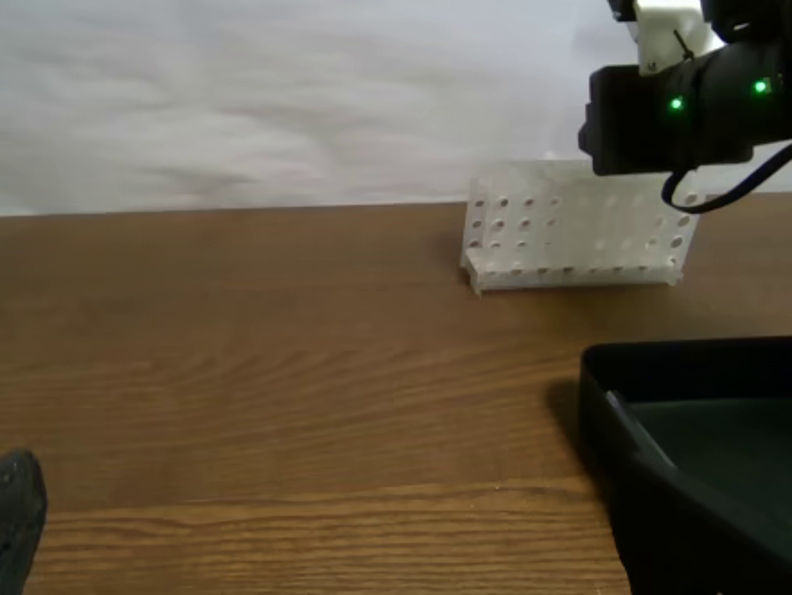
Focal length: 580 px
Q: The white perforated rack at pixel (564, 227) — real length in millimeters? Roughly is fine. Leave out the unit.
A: 185
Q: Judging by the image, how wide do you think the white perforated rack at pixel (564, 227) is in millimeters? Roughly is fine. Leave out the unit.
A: 103
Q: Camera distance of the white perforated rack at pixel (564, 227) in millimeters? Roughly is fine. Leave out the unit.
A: 464
